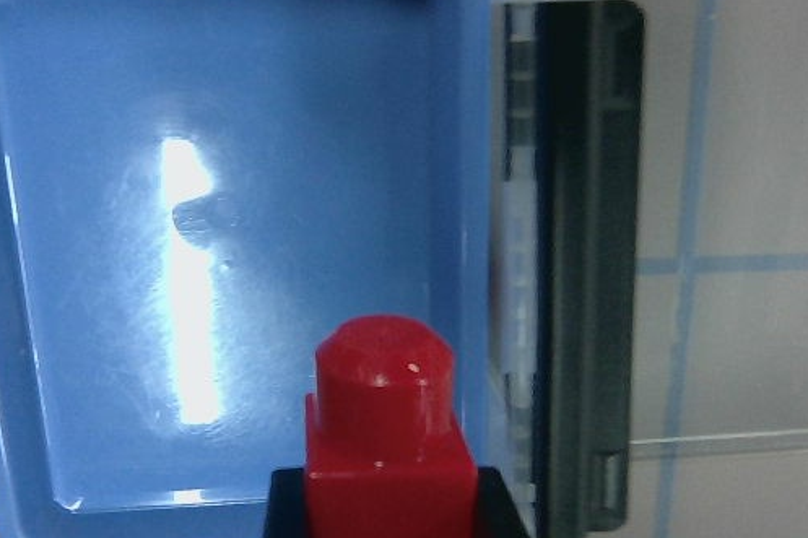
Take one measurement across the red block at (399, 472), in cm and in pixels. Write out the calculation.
Physical span ~ 3.0 cm
Endpoints: (306, 472), (475, 472)
Apparent span = 475 - 306 = 169 px
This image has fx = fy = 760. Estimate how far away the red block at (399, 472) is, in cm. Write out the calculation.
Distance = focal length * physical span / apparent span = 760 * 3.0 / 169 = 13.5 cm
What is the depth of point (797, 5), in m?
0.400
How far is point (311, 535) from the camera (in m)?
0.134
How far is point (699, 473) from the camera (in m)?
0.487
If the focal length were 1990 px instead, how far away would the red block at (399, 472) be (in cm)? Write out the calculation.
Distance = focal length * physical span / apparent span = 1990 * 3.0 / 169 = 35.3 cm
